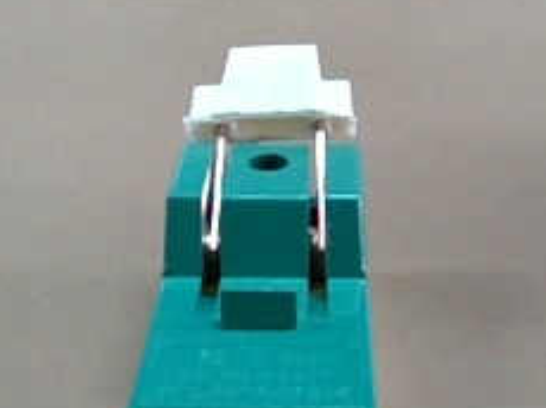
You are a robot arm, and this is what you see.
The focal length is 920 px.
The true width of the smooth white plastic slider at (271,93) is 3.7 centimeters.
